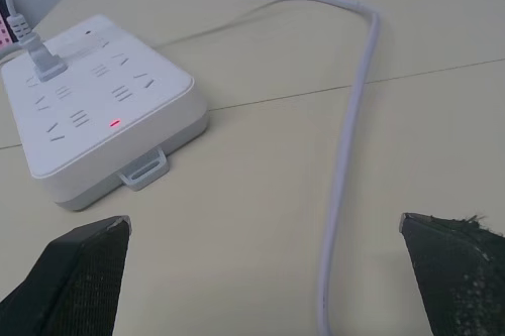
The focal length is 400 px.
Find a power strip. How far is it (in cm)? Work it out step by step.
Position in the image: (103, 109)
Edges: (25, 151), (179, 68)
Size in the image = √((179 - 25)² + (151 - 68)²) = 175 px
True size ≈ 9.2 cm
Depth = focal length · true size / size in the image = 400 · 9.2 / 175 = 21.0 cm
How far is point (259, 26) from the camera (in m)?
0.29
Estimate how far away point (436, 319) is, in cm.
8.3
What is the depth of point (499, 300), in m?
0.07
